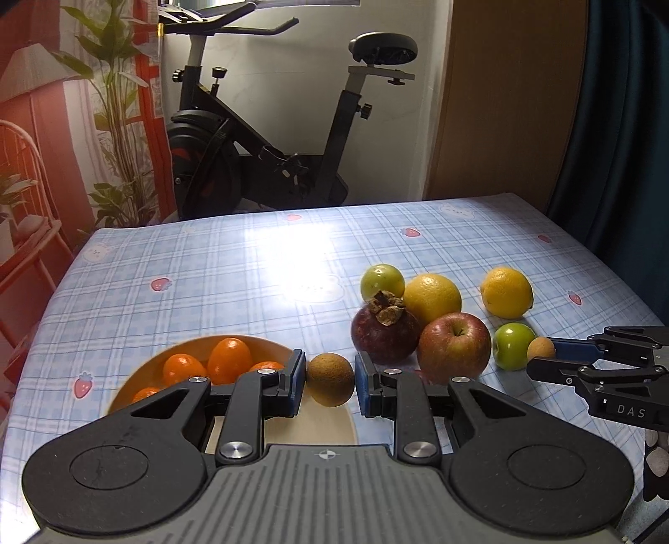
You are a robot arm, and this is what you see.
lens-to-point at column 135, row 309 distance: 31.0 cm
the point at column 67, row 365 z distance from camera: 24.0 cm
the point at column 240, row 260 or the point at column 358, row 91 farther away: the point at column 358, row 91
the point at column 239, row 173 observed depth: 108.3 cm
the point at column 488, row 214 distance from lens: 51.8 cm
